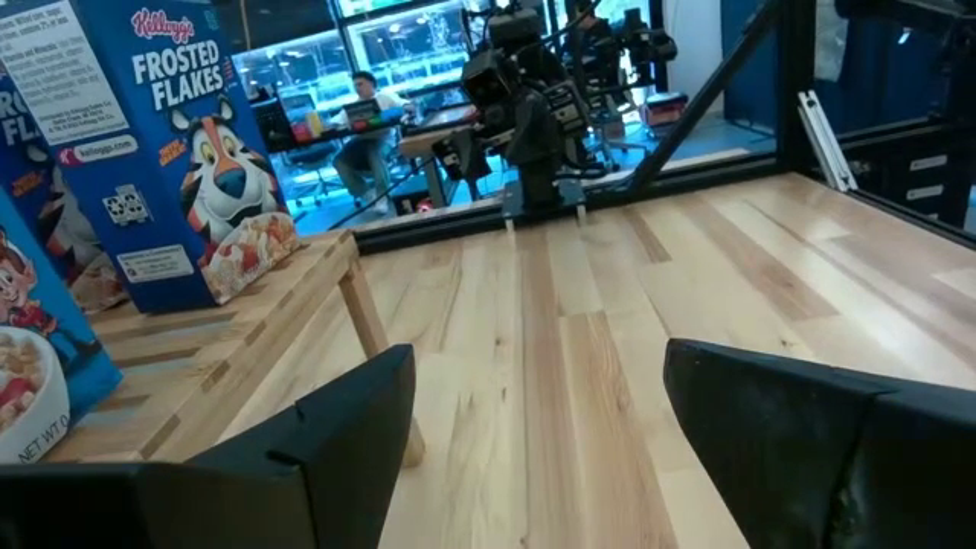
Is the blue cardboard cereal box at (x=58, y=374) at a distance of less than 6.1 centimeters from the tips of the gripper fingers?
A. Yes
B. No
B
